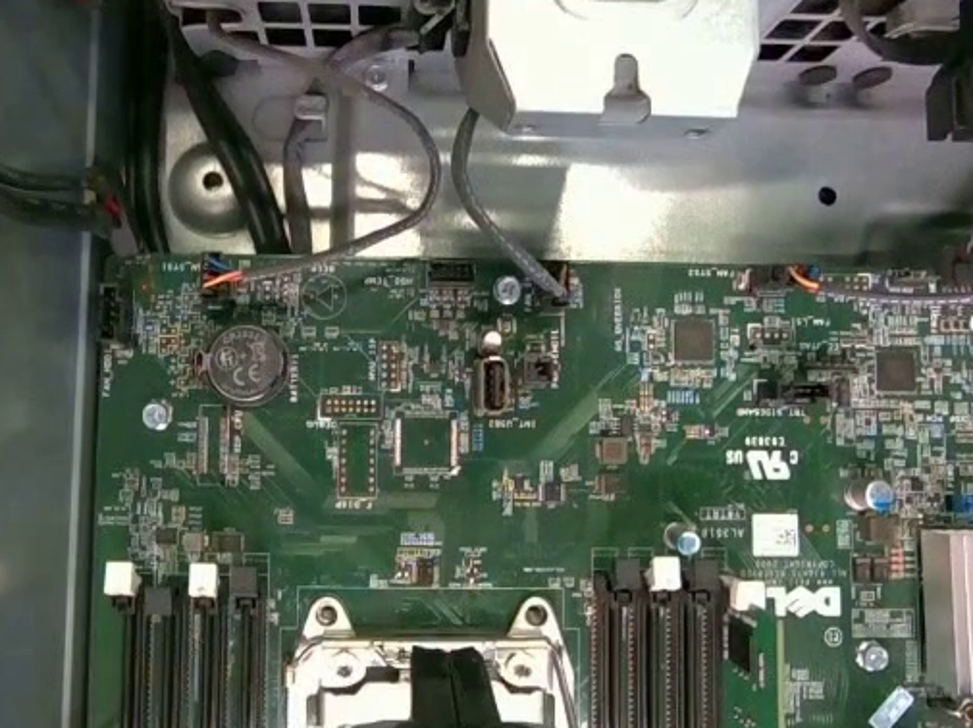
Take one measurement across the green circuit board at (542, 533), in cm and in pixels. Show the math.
True size ~ 22.5 cm
Edges: (95, 533), (916, 533)
Apparent size = 916 - 95 = 821 px
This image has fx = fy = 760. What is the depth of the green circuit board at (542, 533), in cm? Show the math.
Distance from the camera = focal length * true size / apparent size = 760 * 22.5 / 821 = 20.8 cm
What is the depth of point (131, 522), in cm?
20.3
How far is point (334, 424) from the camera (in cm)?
20.7
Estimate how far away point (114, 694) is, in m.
0.20
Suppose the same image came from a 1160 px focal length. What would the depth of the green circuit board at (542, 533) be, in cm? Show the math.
Distance from the camera = focal length * true size / apparent size = 1160 * 22.5 / 821 = 31.8 cm
